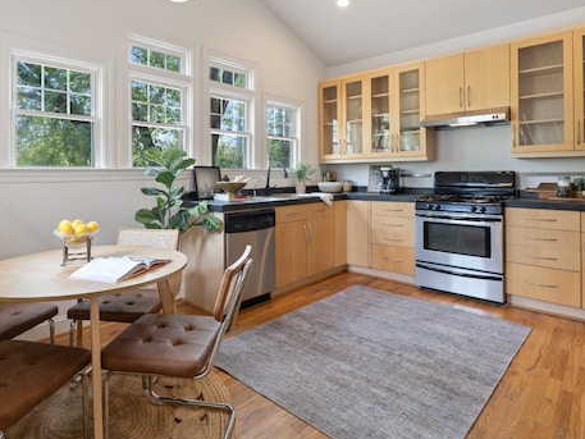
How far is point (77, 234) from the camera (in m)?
1.76
